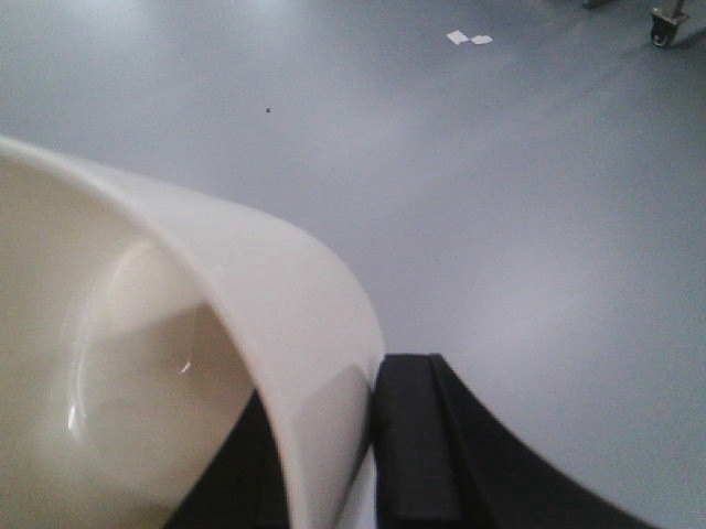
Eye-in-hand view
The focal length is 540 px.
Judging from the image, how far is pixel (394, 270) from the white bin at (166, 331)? 42.2 inches.
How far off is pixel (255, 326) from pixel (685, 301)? 49.3 inches.
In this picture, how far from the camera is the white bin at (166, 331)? 7.0 inches.
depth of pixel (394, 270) 48.7 inches.
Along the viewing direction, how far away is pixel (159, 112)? 66.9 inches.
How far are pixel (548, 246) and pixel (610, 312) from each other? 7.6 inches.
